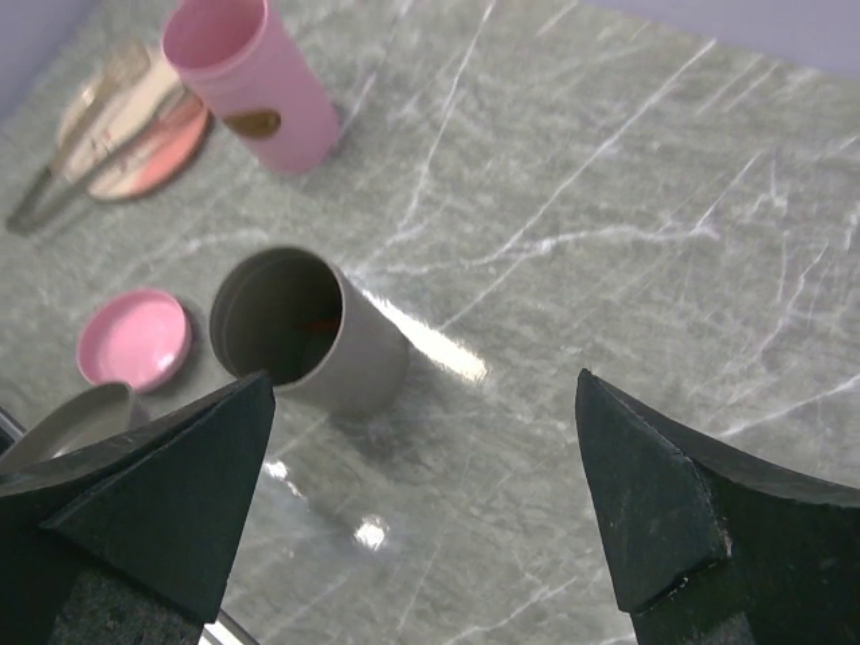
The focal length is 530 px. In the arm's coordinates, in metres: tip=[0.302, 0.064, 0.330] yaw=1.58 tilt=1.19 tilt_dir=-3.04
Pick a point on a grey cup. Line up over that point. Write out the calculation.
Grey cup: at (356, 368)
Spot straight below the gripper: (517, 454)
Error right in the image ≈ -0.107 m
Error up in the image ≈ 0.055 m
Image right, in the arm's axes = (cos(yaw), sin(yaw)) = (cos(1.58), sin(1.58)) = (-0.009, 1.000)
Image up, in the arm's axes = (-sin(yaw), cos(yaw)) = (-1.000, -0.009)
Move = error right * image right + error up * image up = -0.107 * (-0.009, 1.000) + 0.055 * (-1.000, -0.009) = (-0.054, -0.107) m
Goal = tip + move = (0.302, 0.064) + (-0.054, -0.107) = (0.248, -0.043) m
Length of the move = sqrt((-0.054)^2 + (-0.107)^2) = 0.120 m
Already lined up (within 0.02 m)? 0.120 >= 0.02, so no
